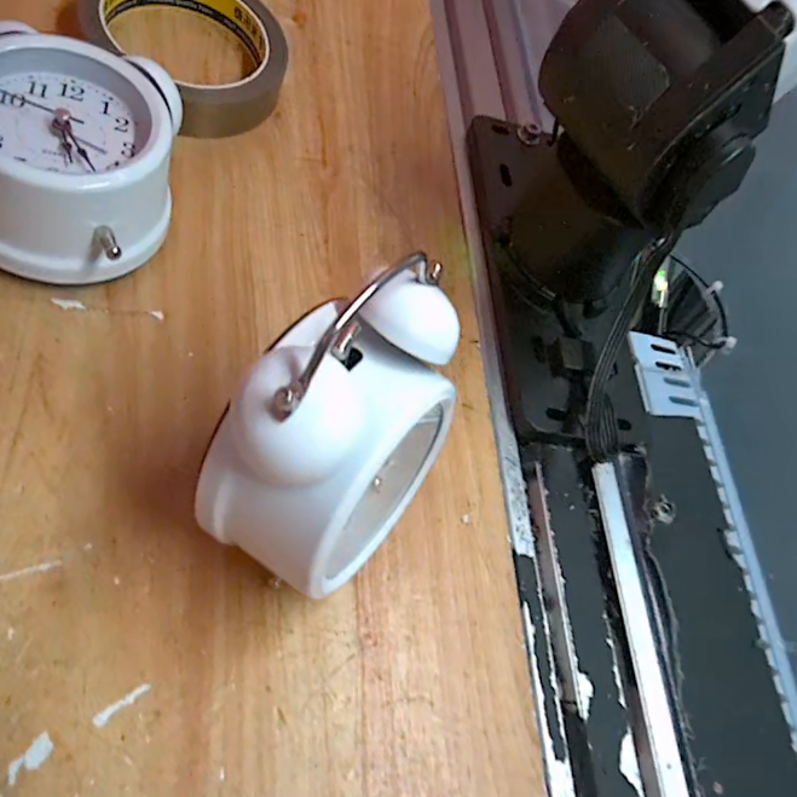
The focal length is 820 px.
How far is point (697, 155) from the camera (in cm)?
30.9
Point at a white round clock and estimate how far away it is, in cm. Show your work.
Pixel: (58, 116)
Opposite edges: (42, 281), (67, 38)
Apparent size = √((67 − 42)² + (281 − 38)²) = 244 px
Physical size ≈ 9.4 cm
Depth = focal length × physical size ÷ apparent size = 820 × 9.4 ÷ 244 = 31.6 cm
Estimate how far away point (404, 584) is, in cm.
31.1
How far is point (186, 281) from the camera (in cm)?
34.6
